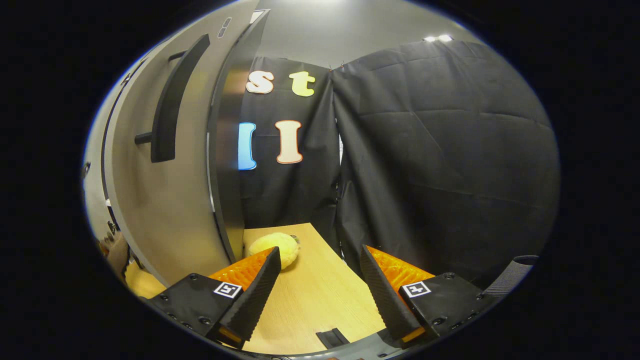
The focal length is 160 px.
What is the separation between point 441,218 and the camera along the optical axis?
507 millimetres

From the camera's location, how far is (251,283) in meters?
0.077

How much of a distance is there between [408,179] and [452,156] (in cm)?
24.6

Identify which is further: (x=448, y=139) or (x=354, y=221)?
(x=354, y=221)

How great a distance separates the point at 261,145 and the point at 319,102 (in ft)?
1.887

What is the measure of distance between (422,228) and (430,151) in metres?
0.383

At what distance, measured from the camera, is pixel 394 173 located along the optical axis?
72.7cm

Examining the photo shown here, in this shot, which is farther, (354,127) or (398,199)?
(354,127)

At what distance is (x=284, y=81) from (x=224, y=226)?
1.087m

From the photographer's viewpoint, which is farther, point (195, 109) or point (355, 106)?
point (355, 106)

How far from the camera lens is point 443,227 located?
0.496m

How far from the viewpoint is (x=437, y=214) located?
1.727 ft

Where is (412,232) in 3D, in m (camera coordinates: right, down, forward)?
(0.441, 0.265, 0.645)

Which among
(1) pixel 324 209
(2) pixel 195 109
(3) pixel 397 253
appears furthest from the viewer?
(1) pixel 324 209

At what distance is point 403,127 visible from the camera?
63.2cm

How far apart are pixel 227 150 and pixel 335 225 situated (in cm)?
95.5

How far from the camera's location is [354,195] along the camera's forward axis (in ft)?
3.391

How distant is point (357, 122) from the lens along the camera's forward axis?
0.887m

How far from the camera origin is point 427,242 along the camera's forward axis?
56.4 cm

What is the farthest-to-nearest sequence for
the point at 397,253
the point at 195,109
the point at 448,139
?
the point at 397,253, the point at 448,139, the point at 195,109

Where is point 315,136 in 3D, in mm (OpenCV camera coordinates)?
(-34, -361, 1034)

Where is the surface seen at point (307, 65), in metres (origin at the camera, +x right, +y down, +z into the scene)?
(-0.107, -1.097, 0.972)

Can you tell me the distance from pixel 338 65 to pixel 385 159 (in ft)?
3.527
